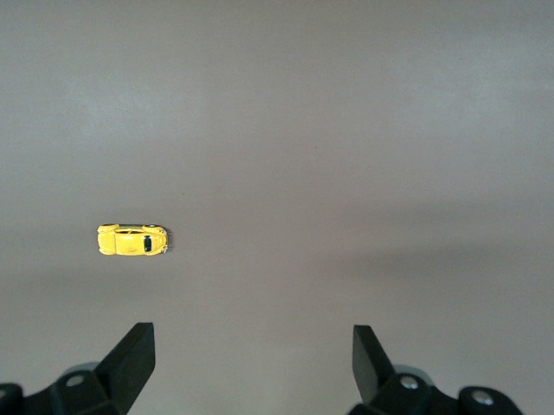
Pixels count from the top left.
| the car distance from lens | 19.8 in. |
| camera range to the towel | Towel not visible. |
